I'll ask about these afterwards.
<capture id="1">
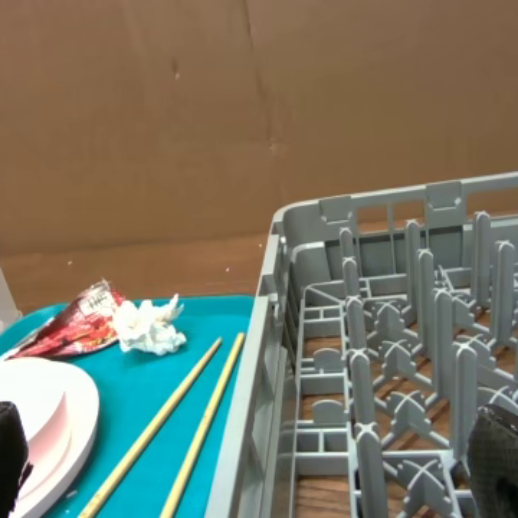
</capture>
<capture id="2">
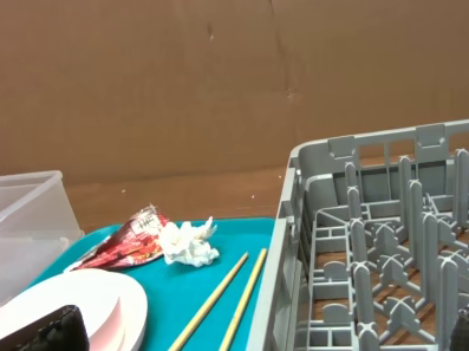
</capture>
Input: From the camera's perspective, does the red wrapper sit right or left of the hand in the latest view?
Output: left
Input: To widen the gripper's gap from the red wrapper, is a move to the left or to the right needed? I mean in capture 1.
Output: right
